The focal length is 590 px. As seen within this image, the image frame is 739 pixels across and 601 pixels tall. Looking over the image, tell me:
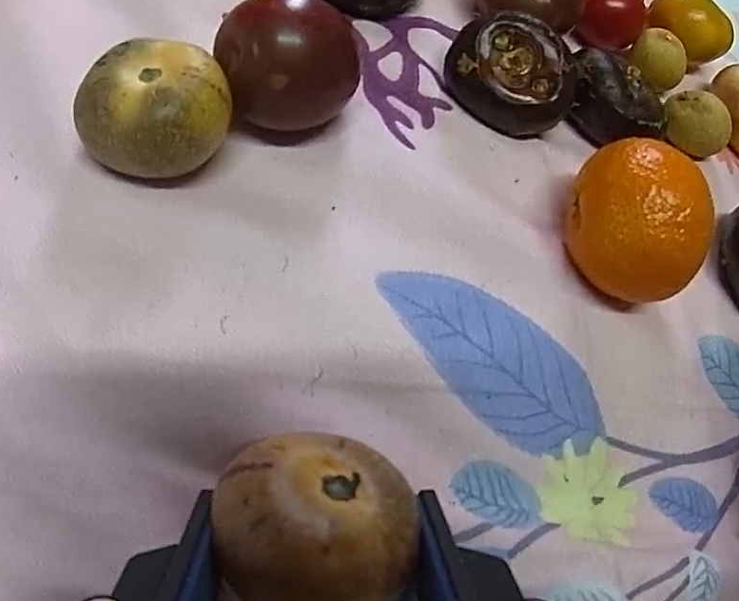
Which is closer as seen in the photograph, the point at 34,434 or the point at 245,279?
the point at 34,434

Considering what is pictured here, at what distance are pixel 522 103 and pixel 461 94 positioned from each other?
0.020m

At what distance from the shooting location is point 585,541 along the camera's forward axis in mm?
133

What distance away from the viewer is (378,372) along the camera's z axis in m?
0.141

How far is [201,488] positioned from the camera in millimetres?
120

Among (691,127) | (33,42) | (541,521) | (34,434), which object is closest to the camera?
(34,434)

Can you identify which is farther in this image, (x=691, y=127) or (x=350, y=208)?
(x=691, y=127)

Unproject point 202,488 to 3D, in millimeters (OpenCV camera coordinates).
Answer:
(-37, 41, 120)

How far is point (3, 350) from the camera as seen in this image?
0.391ft

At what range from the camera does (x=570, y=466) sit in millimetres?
144

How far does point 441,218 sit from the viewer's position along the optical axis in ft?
0.535

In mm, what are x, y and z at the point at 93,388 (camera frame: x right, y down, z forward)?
(-63, 19, 122)

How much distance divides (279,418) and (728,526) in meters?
0.141

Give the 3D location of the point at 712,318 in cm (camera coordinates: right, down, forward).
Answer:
(11.9, 0.3, 17.7)

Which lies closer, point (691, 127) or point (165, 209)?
point (165, 209)

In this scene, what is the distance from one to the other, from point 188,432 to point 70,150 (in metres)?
0.086

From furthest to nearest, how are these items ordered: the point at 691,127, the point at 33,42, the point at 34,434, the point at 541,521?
the point at 691,127
the point at 33,42
the point at 541,521
the point at 34,434

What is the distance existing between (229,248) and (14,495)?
80mm

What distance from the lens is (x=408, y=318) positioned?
0.149 metres

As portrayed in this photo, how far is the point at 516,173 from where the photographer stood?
176 mm

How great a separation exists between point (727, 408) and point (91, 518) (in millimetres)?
187

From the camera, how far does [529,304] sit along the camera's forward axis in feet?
0.523

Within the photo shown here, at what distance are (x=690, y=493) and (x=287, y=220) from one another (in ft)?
0.461
